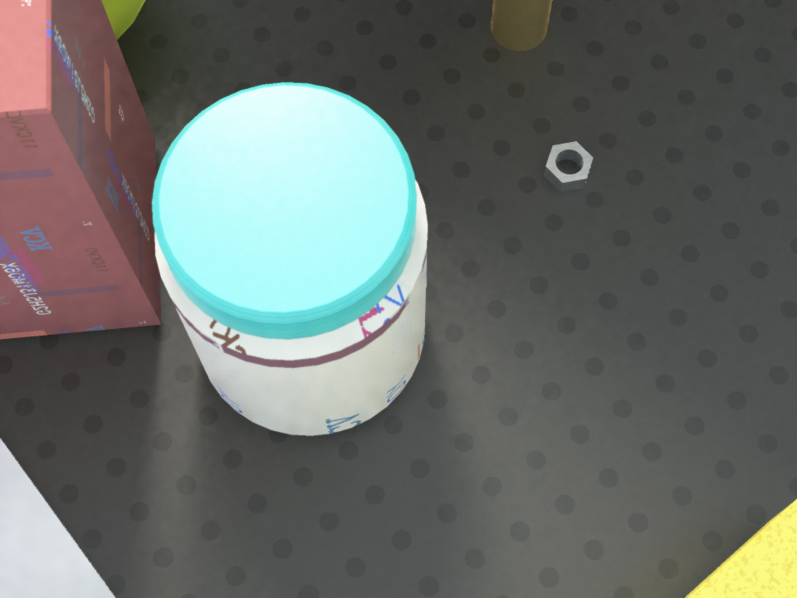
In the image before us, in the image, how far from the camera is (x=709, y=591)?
1.074 ft

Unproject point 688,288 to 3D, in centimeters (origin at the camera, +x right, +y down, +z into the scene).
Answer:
(8.6, -0.3, 39.8)

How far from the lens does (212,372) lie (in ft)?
1.168

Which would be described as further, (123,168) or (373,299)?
(123,168)

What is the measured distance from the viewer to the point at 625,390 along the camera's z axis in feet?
1.269

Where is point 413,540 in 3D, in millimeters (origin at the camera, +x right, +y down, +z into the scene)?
(4, 67, 372)

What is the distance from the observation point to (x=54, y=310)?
0.374 metres

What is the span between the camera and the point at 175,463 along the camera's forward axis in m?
0.380

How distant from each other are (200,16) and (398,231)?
164 mm

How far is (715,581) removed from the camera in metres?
0.329

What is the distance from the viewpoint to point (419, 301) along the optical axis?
340 millimetres

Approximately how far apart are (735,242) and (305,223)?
0.158 m

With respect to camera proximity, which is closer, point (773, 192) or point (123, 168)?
point (123, 168)

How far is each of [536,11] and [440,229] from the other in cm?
7.3

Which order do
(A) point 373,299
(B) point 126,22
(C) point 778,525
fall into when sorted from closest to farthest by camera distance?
(A) point 373,299 < (C) point 778,525 < (B) point 126,22

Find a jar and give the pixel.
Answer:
(295, 255)

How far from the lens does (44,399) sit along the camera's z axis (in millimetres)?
388

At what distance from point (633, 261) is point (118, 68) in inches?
6.30
